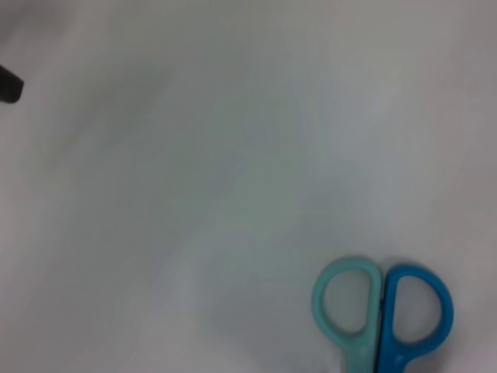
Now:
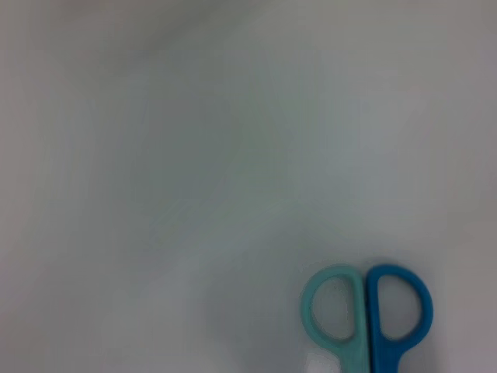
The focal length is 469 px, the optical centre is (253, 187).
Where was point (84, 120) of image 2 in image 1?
[20, 165]
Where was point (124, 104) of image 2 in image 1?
[52, 140]
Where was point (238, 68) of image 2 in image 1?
[151, 78]
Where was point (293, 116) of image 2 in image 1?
[214, 115]
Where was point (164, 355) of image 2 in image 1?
out of view
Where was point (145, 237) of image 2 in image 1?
[100, 266]
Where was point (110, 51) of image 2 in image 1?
[28, 91]
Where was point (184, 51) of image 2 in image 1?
[96, 73]
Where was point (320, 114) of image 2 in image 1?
[239, 106]
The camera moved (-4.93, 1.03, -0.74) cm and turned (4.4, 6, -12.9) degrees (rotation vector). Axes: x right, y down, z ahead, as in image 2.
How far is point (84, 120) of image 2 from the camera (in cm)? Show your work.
Match in image 1: (20, 165)
Lens distortion: small
With the camera's turn undone = (20, 165) rotated by (-4.4, -6, 12.9) degrees = (-35, 141)
Shift in x = -35 - 84 = -119 px
Pixels from centre = -35 - 253 = -288 px
Depth = (focal length * move right - pixels from centre * move ahead) / shift = (469 * (-4.93) - (-288) * (-0.74)) / (-119) = (-2312.17 - 213.12) / (-119) = -2525.29 / (-119) = 21.2 cm
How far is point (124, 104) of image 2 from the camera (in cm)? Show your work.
Match in image 1: (52, 140)
Lens distortion: small
With the camera's turn undone = (52, 140) rotated by (-4.4, -6, 12.9) degrees = (6, 123)
Shift in x = 6 - 124 = -118 px
Pixels from centre = 6 - 253 = -247 px
Depth = (focal length * move right - pixels from centre * move ahead) / shift = (469 * (-4.93) - (-247) * (-0.74)) / (-118) = (-2312.17 - 182.78) / (-118) = -2494.95 / (-118) = 21.1 cm
